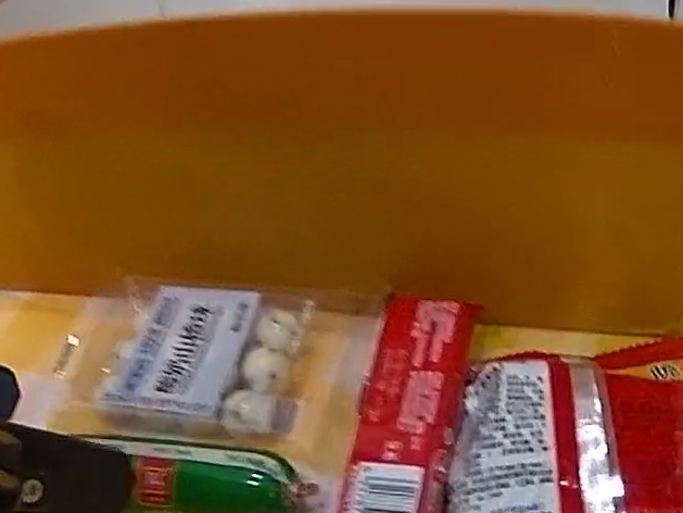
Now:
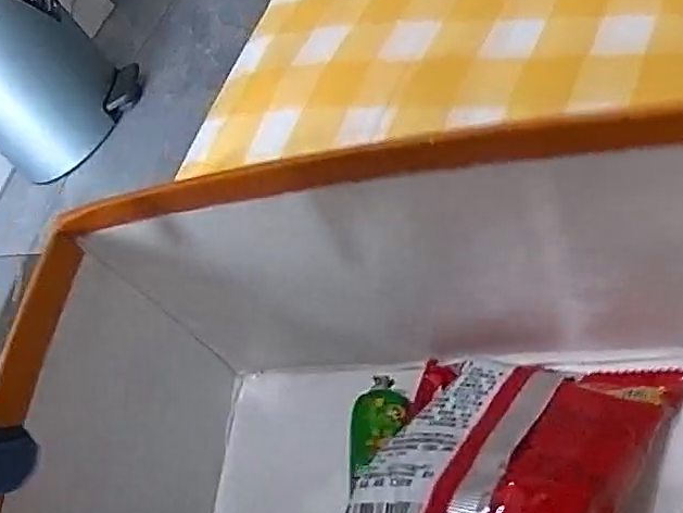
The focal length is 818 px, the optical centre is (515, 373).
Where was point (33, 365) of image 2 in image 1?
out of view
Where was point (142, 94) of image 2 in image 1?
hidden
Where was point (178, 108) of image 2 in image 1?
hidden
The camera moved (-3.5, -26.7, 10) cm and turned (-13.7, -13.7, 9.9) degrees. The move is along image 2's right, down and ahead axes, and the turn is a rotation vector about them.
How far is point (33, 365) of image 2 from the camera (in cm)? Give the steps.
In image 1: out of view, so can't triangulate
Depth ≈ 21.3 cm
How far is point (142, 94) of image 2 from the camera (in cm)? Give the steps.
In image 1: hidden, so can't triangulate
Depth ≈ 120.9 cm
